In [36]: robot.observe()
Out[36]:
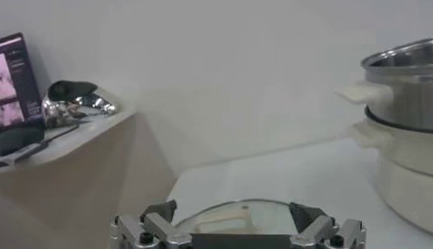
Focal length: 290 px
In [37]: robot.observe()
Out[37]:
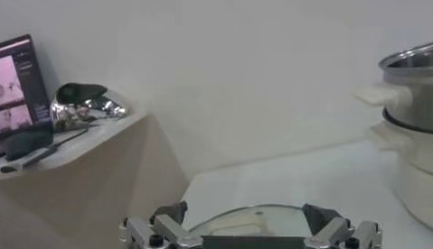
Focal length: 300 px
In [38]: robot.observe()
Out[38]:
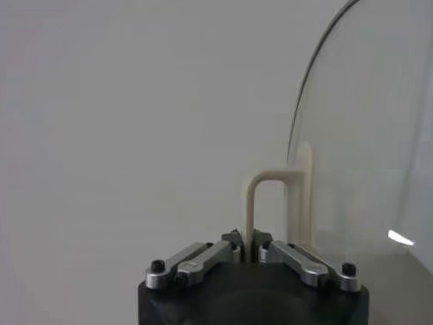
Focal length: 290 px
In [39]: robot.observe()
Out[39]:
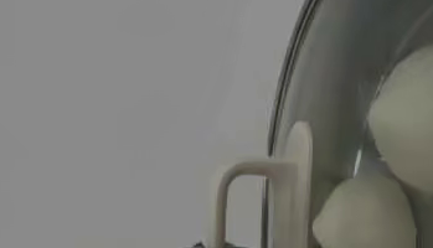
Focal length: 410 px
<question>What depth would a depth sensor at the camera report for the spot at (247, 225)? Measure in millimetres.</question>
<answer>542 millimetres</answer>
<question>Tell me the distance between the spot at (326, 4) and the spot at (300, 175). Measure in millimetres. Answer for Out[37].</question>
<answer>394 millimetres</answer>
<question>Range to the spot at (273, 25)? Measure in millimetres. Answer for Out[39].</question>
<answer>557 millimetres</answer>
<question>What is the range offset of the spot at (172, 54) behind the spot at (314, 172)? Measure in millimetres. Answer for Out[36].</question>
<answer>162 millimetres</answer>
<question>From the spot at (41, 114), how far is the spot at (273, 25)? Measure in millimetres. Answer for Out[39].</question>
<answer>327 millimetres</answer>
